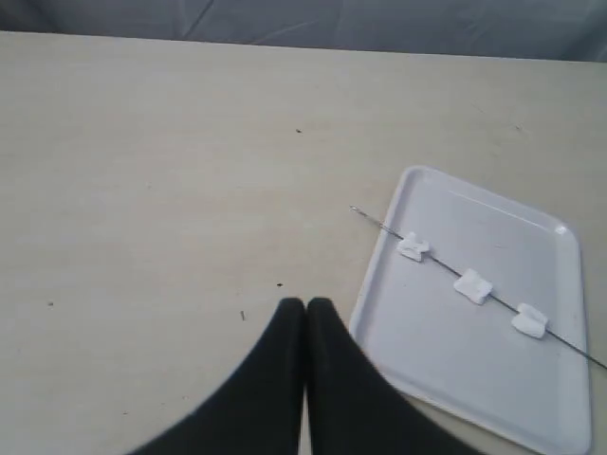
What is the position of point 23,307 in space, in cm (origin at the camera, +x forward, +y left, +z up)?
(33.6, 19.8, -7.2)

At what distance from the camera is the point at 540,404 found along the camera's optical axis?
0.360 metres

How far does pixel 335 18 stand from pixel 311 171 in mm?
400

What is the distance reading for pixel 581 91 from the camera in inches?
29.18

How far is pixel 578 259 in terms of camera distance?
469mm

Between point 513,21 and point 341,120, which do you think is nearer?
point 341,120

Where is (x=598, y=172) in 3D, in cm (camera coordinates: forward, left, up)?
(59.5, -37.4, 4.3)

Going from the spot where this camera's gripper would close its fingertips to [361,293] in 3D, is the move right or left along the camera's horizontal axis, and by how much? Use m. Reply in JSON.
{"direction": "right", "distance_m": 0.049}

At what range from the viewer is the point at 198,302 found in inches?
14.38

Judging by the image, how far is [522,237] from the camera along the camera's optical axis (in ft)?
1.583

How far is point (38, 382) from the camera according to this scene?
30.5 cm

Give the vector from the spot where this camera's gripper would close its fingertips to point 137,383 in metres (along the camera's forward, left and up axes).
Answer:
(0.197, 0.112, -0.087)

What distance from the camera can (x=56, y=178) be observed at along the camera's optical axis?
422 millimetres

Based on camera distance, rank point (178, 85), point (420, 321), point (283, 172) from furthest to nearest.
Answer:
point (178, 85) > point (283, 172) > point (420, 321)

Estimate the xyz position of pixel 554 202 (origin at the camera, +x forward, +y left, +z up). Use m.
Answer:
(0.536, -0.287, 0.004)

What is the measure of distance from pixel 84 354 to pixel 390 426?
1.023 ft

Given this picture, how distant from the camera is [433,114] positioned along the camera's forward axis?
24.30 inches

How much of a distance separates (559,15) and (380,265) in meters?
0.692

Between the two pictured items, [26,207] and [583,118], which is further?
[583,118]

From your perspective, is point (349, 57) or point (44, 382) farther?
point (349, 57)

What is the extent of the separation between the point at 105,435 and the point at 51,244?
0.160m

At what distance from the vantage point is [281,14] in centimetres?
76.6

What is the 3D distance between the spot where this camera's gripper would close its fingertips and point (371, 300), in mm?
283

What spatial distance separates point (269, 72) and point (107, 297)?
0.368 m

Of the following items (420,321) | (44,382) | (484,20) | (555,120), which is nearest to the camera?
(44,382)

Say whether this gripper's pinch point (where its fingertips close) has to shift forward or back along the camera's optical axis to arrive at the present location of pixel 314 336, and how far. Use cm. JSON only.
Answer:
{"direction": "back", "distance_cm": 2.5}

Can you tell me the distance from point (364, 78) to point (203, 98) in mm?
231
